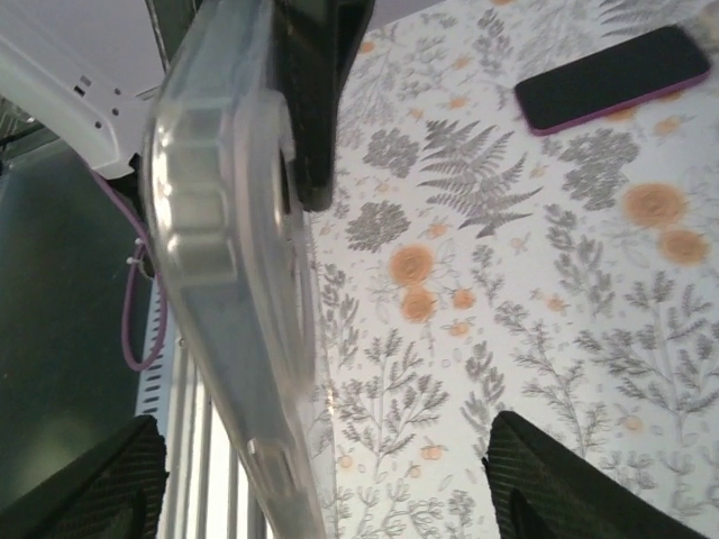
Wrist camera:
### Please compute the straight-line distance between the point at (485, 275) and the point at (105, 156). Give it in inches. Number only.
13.0

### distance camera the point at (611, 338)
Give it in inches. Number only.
14.2

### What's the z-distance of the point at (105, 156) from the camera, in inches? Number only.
14.9

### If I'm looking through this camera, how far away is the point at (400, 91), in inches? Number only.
21.6

